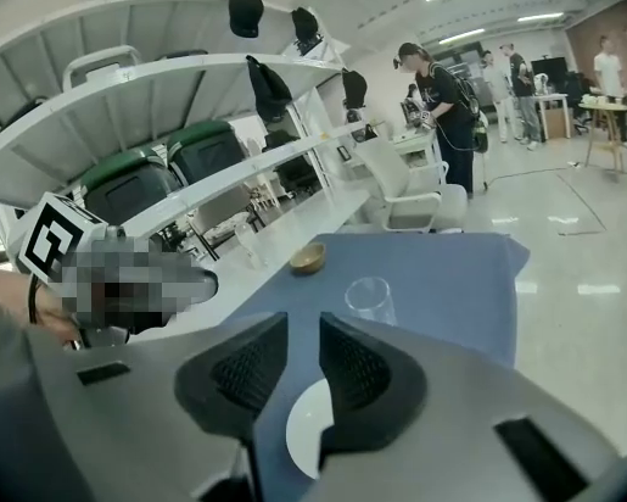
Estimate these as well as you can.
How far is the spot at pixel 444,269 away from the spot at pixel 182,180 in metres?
0.828 metres

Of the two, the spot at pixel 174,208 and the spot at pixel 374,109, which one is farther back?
The spot at pixel 374,109

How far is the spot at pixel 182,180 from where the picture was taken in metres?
0.540 metres

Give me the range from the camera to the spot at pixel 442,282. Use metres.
0.325 metres

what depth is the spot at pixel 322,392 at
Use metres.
0.259 metres

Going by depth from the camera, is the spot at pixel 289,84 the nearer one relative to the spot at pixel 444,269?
No

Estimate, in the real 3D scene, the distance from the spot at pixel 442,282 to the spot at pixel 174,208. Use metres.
0.646 metres

